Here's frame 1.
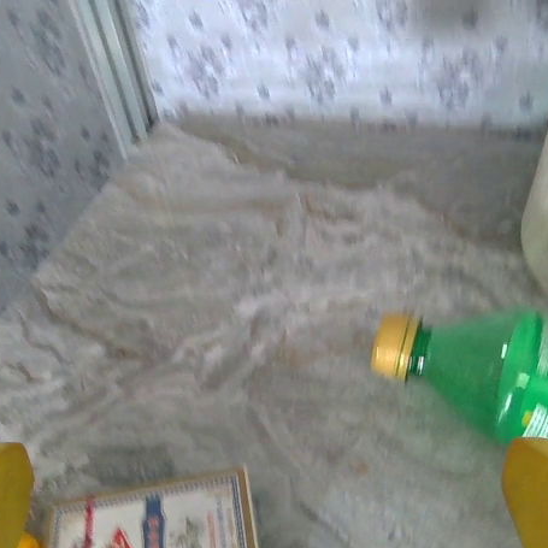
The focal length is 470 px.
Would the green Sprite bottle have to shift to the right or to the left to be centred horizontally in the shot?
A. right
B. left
B
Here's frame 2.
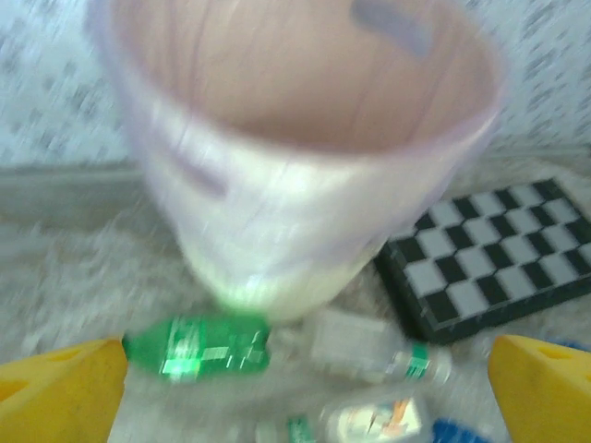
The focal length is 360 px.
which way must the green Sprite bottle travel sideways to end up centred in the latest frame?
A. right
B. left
A
